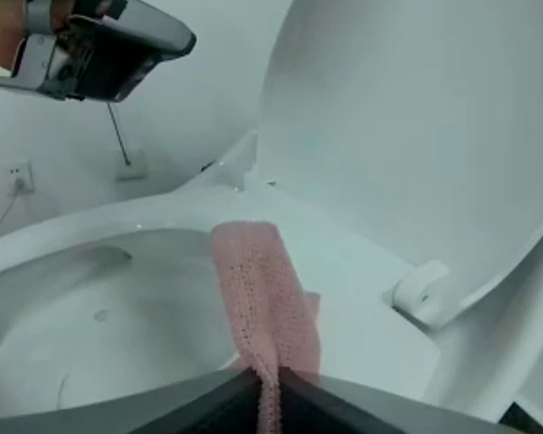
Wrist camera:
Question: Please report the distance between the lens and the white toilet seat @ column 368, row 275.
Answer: The white toilet seat @ column 368, row 275 sits about 17.2 centimetres away.

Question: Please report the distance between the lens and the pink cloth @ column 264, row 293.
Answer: The pink cloth @ column 264, row 293 sits about 11.5 centimetres away.

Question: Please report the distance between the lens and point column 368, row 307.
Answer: Point column 368, row 307 sits about 14.8 centimetres away.

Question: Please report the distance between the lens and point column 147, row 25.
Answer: Point column 147, row 25 sits about 19.3 centimetres away.

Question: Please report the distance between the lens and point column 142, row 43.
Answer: Point column 142, row 43 sits about 20.1 centimetres away.

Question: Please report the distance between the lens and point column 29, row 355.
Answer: Point column 29, row 355 sits about 21.2 centimetres away.

